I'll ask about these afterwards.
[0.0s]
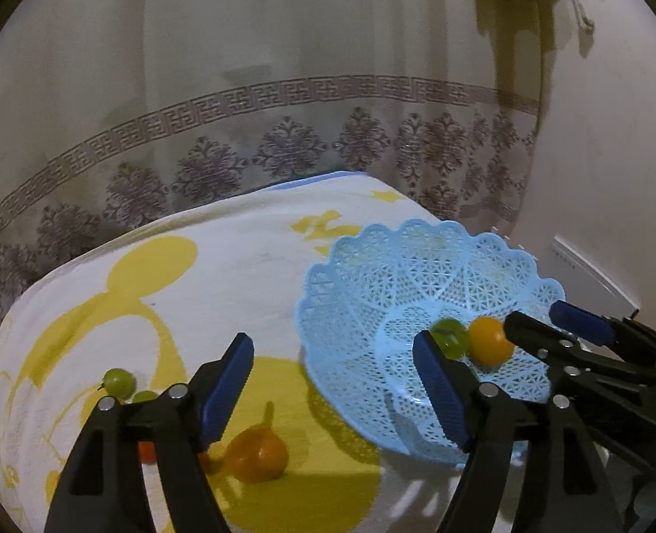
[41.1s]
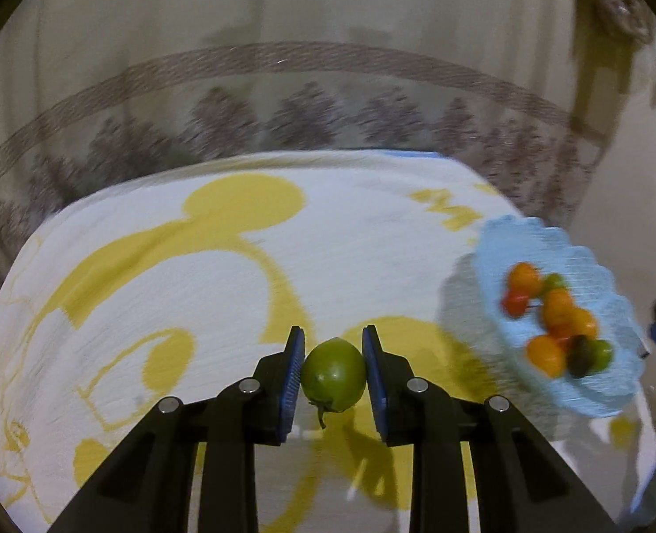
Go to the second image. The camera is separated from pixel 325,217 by 0.292 meters.
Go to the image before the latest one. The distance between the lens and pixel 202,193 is 0.452 meters.
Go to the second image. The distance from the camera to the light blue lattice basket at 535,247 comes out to 0.234 meters.
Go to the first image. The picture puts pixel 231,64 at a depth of 0.333 meters.
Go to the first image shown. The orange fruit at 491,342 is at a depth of 0.173 meters.
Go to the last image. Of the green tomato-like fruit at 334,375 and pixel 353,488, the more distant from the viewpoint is pixel 353,488.
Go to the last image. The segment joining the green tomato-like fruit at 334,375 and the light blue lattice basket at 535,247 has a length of 0.268 meters.
